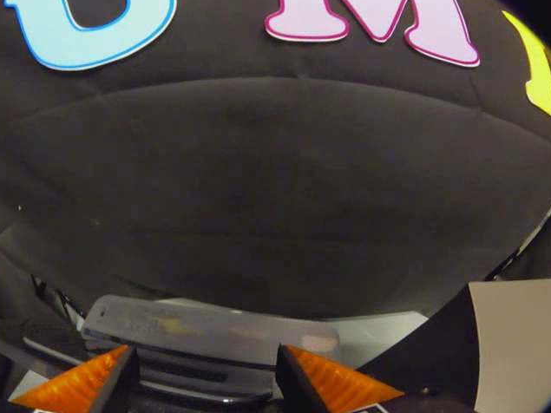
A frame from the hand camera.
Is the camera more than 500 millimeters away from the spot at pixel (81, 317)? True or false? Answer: True.
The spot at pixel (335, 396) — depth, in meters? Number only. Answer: 0.088
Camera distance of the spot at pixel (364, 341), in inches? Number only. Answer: 32.5
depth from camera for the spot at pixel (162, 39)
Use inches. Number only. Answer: 12.7
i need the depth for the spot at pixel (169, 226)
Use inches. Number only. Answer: 23.2
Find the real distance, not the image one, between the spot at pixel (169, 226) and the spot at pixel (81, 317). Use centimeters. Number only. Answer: 77.0
